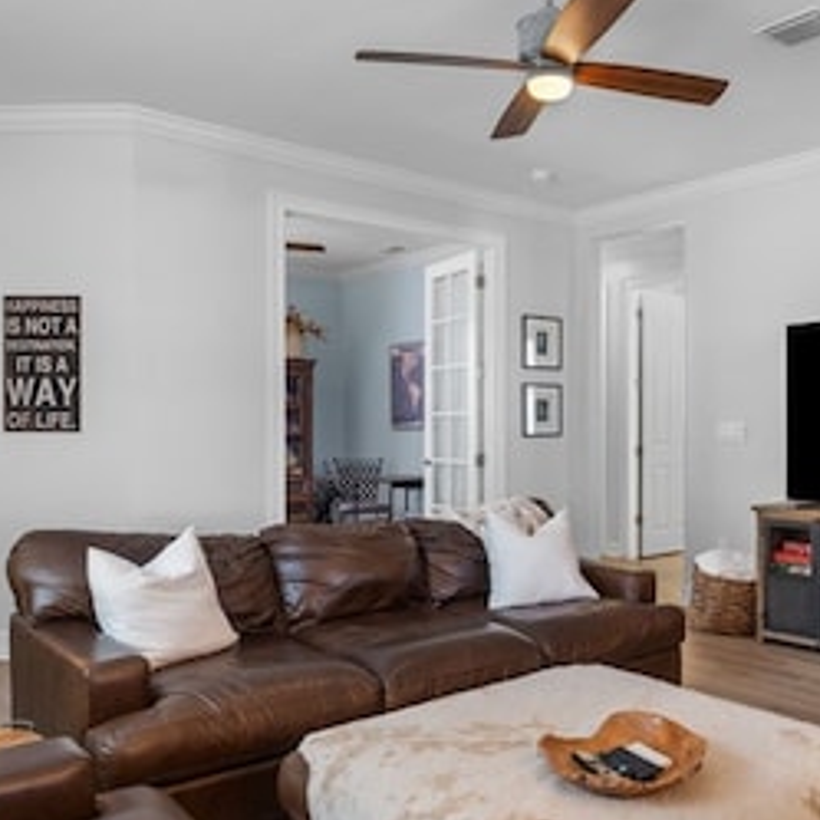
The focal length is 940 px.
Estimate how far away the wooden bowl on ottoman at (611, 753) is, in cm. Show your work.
Edge pixels: (539, 751), (705, 751)
True span: about 37.2 cm
Span in pixels = 705 - 539 = 166 px
Distance = focal length * true span / span in pixels = 940 * 37.2 / 166 = 210.7 cm
